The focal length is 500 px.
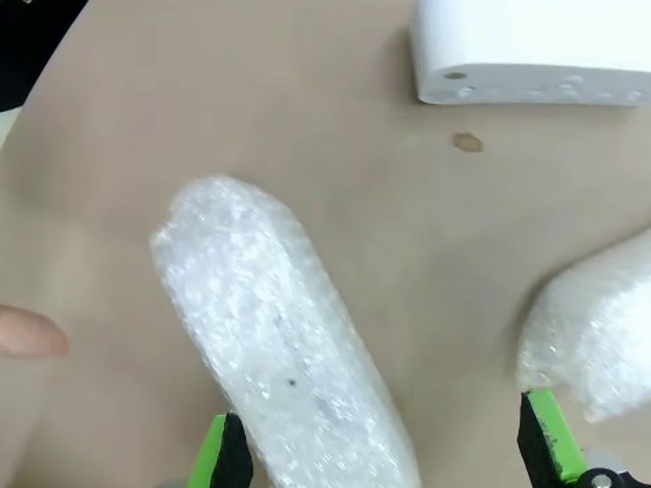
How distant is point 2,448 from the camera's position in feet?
0.920

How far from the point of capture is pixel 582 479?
8.9 centimetres

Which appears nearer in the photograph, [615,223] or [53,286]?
[615,223]

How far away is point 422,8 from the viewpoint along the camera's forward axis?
19.5 cm

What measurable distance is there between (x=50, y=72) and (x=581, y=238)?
1.080 ft

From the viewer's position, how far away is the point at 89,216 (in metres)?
0.269

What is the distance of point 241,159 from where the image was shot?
0.857 ft

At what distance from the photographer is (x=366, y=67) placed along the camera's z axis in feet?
0.837

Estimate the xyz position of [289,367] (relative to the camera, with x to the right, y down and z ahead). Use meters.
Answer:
(-0.014, 0.046, 0.185)

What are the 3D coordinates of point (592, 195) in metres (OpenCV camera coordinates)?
(0.146, -0.028, 0.247)

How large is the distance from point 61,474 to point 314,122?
275 millimetres

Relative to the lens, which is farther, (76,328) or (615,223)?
(76,328)

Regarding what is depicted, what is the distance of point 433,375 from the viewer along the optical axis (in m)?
0.256

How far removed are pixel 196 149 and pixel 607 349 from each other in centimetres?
22.2

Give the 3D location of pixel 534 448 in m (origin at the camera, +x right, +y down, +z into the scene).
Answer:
(0.054, 0.053, 0.114)

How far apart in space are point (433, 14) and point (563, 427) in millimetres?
162

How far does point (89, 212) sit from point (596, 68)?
0.270m

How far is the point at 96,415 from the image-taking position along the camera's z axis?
0.894 feet

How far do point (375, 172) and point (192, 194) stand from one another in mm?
101

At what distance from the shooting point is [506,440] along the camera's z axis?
254mm
